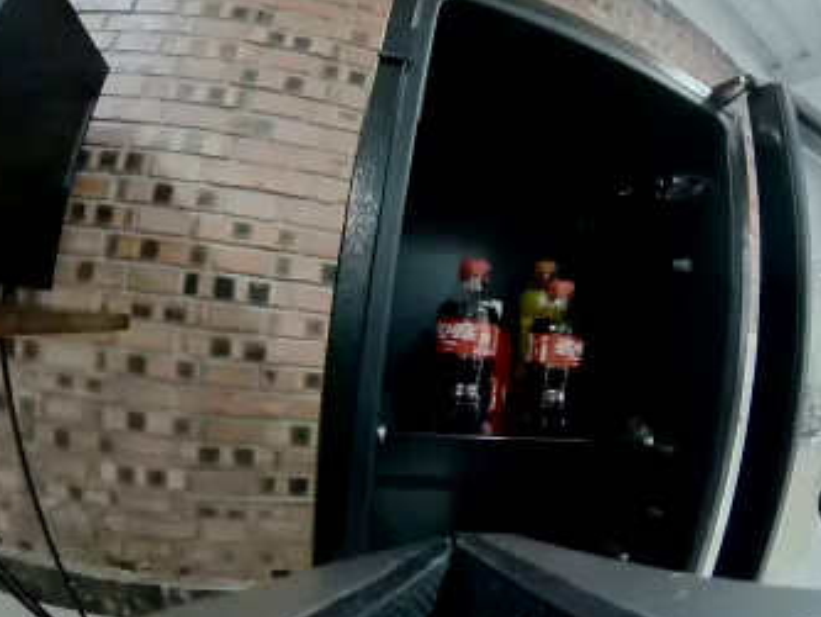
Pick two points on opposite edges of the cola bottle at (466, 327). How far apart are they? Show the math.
Real size ≈ 16.3 cm
Opposite edges: (463, 430), (468, 259)
Size in the image = sqrt((468 - 463)^2 + (430 - 259)^2) = 171 px
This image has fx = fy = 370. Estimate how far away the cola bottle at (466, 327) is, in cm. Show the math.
Distance from the camera = focal length * real size / size in the image = 370 * 16.3 / 171 = 35.3 cm
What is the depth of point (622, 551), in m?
0.39
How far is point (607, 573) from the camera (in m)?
0.08
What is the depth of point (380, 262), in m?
0.22
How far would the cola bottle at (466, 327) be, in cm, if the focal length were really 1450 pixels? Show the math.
Distance from the camera = focal length * real size / size in the image = 1450 * 16.3 / 171 = 138.2 cm
